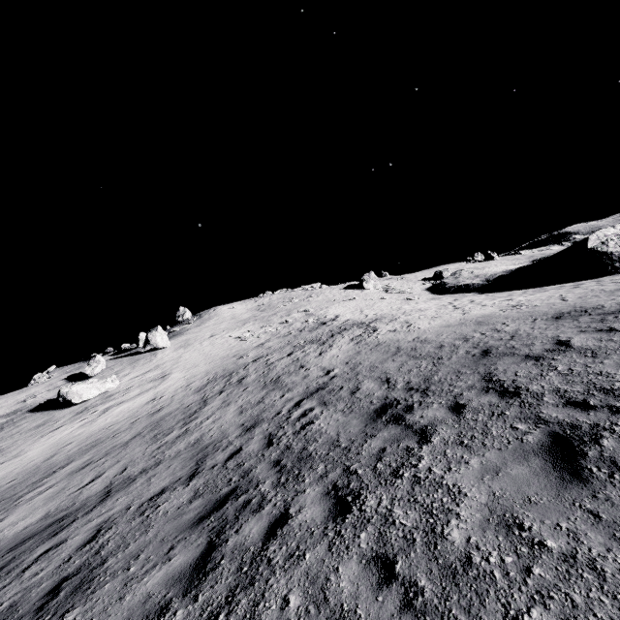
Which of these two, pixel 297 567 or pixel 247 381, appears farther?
pixel 247 381

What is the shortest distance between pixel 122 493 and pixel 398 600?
27.9 ft

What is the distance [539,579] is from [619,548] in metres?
0.74

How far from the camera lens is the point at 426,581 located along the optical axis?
9.74 ft

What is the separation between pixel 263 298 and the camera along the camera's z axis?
6178 centimetres

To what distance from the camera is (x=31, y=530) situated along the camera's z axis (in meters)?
8.34

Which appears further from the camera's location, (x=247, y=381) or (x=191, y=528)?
(x=247, y=381)

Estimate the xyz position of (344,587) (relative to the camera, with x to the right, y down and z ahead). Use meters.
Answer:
(0.36, 2.88, 3.22)

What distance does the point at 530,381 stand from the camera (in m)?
6.47

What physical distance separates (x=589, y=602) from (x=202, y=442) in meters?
10.3

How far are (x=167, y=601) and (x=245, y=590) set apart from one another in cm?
118

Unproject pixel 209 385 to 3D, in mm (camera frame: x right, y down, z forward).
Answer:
(-5867, 4393, 18141)

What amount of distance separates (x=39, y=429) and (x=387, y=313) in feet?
85.7

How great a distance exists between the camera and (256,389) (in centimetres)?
1438

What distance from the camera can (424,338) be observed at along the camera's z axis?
14016mm

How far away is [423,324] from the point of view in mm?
17594

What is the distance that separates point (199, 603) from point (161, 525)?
2920 millimetres

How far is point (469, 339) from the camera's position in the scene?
11.6 meters

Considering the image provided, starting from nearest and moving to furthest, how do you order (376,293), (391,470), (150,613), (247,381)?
(150,613), (391,470), (247,381), (376,293)

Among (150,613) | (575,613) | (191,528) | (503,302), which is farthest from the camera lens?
(503,302)

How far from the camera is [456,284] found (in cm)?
4238

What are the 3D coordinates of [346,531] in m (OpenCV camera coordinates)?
(0.47, 2.87, 4.02)

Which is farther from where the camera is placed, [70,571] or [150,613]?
[70,571]
